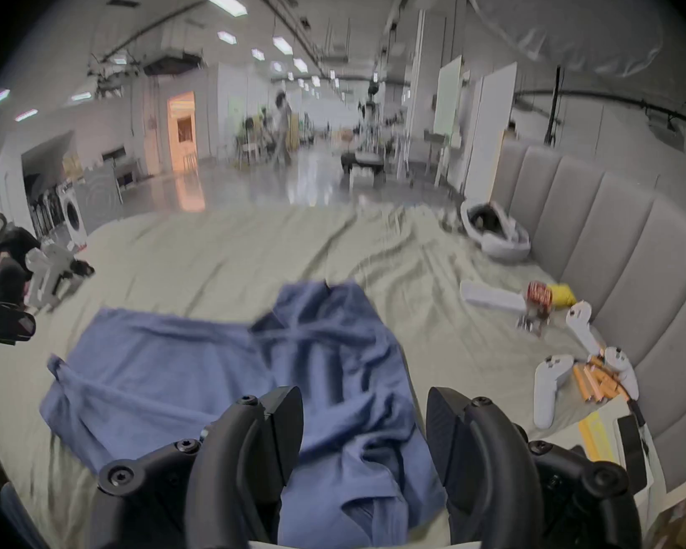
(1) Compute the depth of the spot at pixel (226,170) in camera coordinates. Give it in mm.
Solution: 4565 mm
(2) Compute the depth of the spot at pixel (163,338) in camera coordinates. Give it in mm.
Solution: 325 mm
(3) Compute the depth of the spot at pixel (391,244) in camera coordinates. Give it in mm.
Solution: 602 mm
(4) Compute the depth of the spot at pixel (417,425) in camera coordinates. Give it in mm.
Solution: 229 mm
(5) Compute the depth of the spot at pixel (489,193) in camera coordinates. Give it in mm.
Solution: 803 mm
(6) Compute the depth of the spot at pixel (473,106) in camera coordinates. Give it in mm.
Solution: 2413 mm
